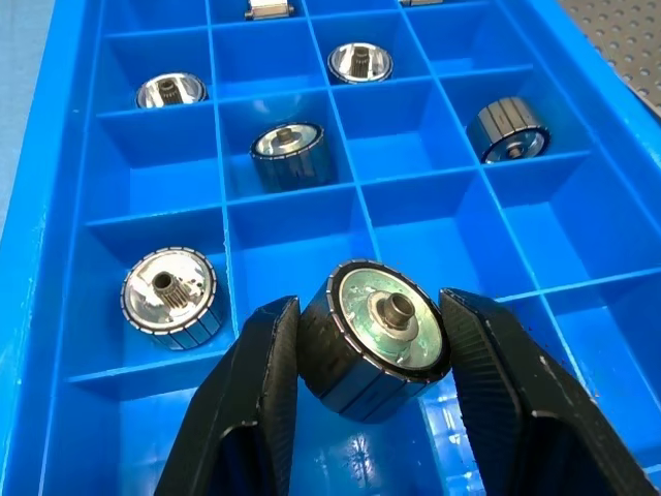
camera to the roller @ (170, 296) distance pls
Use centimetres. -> Somewhere near 13.3 centimetres.
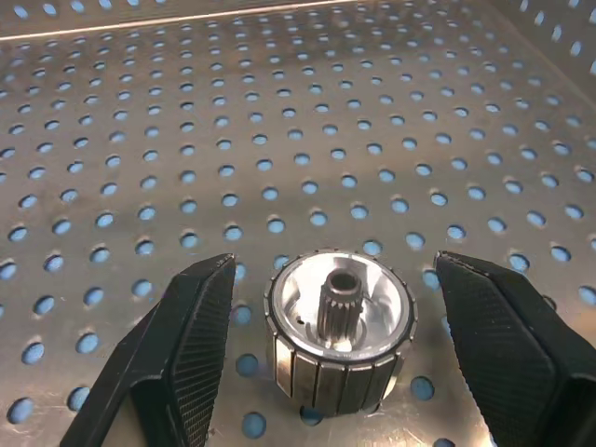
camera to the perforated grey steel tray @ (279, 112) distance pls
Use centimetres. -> Somewhere near 19.2 centimetres.
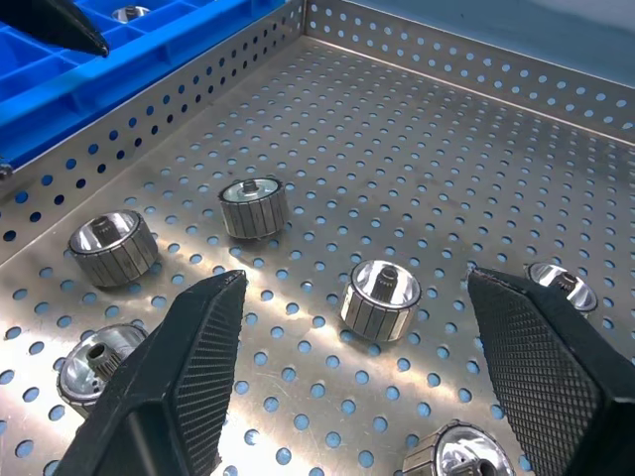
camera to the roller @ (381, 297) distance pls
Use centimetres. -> Somewhere near 18.9 centimetres.
